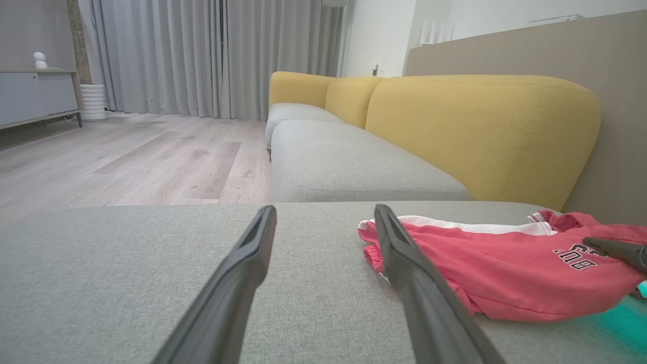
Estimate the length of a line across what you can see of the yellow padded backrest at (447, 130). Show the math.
True span: about 108.3 cm
Endpoints: (366, 120), (592, 148)
Span in pixels = sqrt((592 - 366)^2 + (148 - 120)^2) = 228 px
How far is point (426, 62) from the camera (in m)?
1.524
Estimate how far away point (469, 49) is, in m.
1.185
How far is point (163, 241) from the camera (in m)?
0.290
